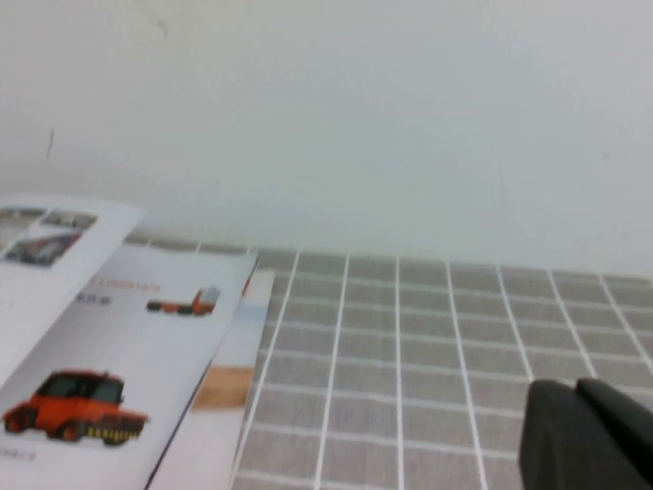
From the camera's viewpoint, the farther of point column 609, row 413 and point column 304, row 95 is point column 304, row 95.
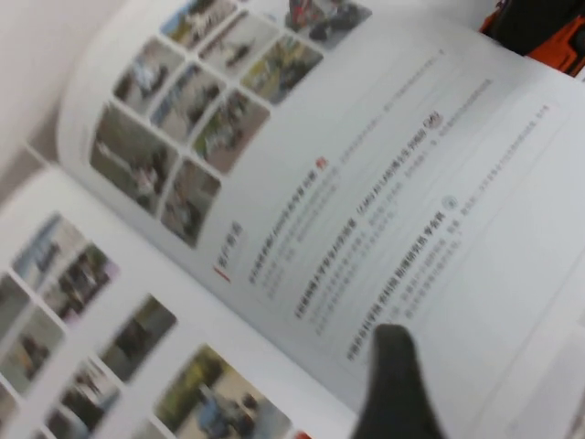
From the camera's viewpoint, the farther of point column 294, row 75 and point column 533, row 121 is point column 294, row 75.
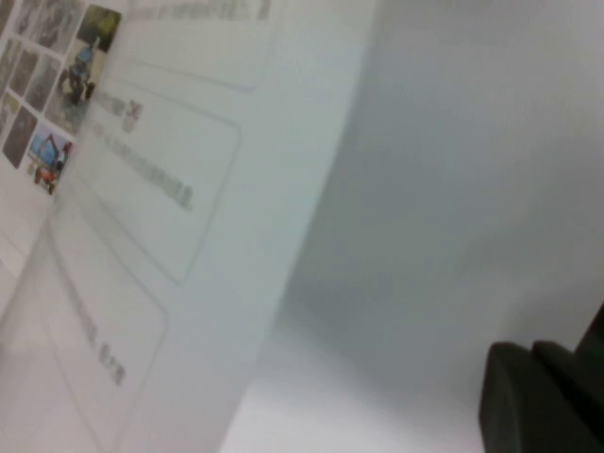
From the camera's viewpoint, the farther of point column 536, row 377 and point column 584, row 285 is point column 584, row 285.
